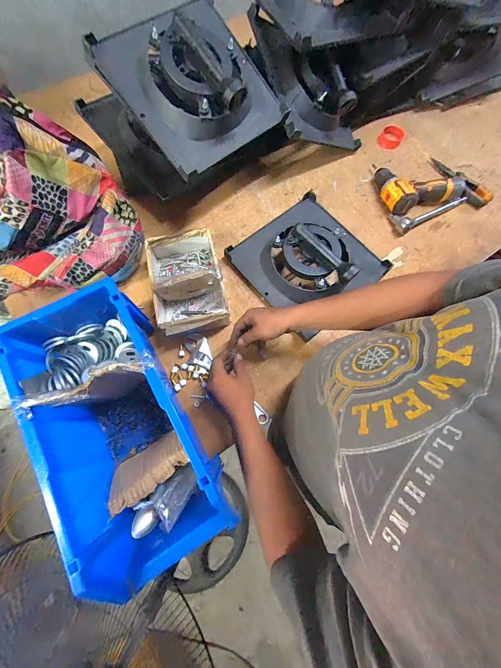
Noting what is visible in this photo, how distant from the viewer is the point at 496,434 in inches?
6.36

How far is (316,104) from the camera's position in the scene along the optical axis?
631 mm

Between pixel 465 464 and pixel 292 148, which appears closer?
pixel 465 464

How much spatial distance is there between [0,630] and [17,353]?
1294 millimetres

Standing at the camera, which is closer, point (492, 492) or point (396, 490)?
point (492, 492)

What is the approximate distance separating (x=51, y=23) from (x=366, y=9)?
854 millimetres

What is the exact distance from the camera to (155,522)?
0.458 meters

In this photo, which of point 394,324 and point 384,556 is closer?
point 384,556

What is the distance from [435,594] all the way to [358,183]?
0.865 meters

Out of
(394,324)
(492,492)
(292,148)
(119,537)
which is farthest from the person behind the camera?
(292,148)

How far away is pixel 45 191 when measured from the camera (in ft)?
1.473

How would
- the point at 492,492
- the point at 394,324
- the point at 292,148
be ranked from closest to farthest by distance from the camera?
1. the point at 492,492
2. the point at 394,324
3. the point at 292,148

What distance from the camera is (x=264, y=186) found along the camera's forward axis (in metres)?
0.733

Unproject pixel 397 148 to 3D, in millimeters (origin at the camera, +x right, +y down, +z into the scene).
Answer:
(455, -572, 791)

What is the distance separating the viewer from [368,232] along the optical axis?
27.12 inches

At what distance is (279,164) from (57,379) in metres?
0.784

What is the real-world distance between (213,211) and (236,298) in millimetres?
263

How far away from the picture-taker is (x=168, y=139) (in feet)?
1.684

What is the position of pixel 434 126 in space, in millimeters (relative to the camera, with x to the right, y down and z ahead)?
(594, -669, 827)

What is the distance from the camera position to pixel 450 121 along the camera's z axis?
2.731ft

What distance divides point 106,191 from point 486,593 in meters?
0.688

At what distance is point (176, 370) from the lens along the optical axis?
0.560 metres

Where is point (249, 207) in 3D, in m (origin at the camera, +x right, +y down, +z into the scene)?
(-0.004, -0.347, 0.702)
